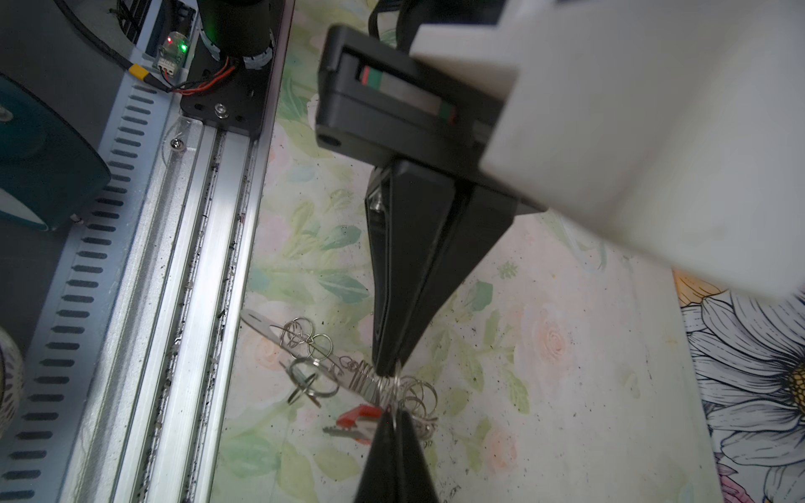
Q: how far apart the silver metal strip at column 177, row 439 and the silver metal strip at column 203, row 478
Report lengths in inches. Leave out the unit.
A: 1.4
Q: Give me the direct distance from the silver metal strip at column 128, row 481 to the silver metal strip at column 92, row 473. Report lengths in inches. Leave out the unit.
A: 0.9
